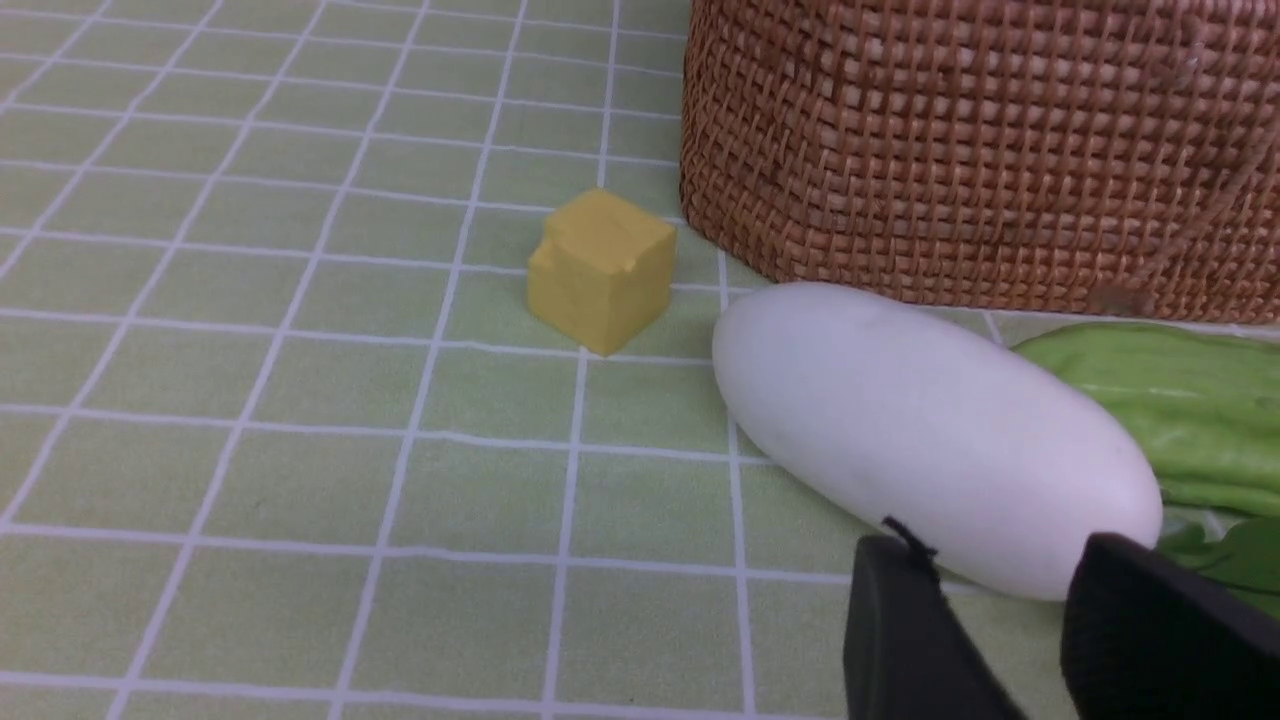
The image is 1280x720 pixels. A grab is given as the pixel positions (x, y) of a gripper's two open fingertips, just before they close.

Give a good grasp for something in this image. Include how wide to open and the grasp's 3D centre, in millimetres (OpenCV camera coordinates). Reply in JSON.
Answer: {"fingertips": [[516, 247], [710, 332]], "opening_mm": 75, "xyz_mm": [-12, -28, 298]}

